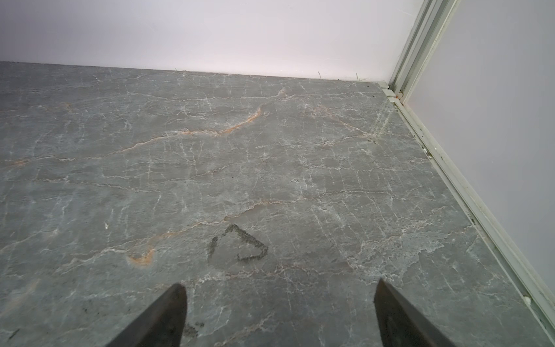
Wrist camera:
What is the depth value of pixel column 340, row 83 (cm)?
The camera is 39.1 cm from pixel column 340, row 83.
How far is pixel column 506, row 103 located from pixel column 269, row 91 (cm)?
Roughly 31.1 cm in a straight line.
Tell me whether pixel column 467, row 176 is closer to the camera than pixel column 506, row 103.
No.
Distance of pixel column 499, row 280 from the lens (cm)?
It's roughly 18.6 cm from the lens.
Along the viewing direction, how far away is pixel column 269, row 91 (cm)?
I'd estimate 35.5 cm.
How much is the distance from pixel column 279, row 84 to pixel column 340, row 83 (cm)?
It's about 11.2 cm.
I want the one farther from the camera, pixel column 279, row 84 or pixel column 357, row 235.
Pixel column 279, row 84, I'd say.
